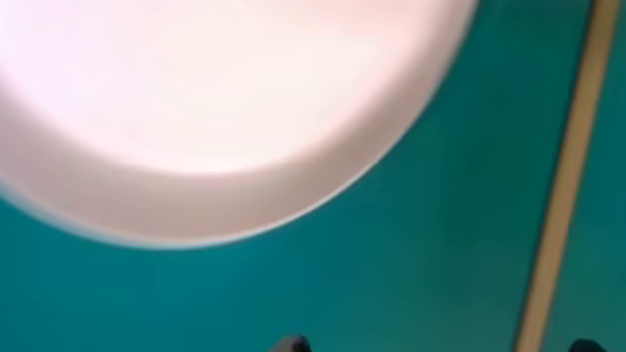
(1) Along the viewing direction, how far away is the spot at <36, 319>?
Solution: 0.241 metres
(2) Compared with the spot at <511, 166>, is the spot at <313, 283> closer to the camera? Answer yes or no.
Solution: no
(3) So is the spot at <199, 281> further from the camera than 0.3 metres, would you say? Answer yes or no.
Solution: no
(4) is the spot at <203, 146> closer than 0.4 metres to the camera
Answer yes or no.
Solution: yes
(5) I'd like the distance from the camera to the spot at <372, 221>.
Solution: 0.189 metres
(6) distance camera the spot at <285, 174>
Solution: 0.187 metres
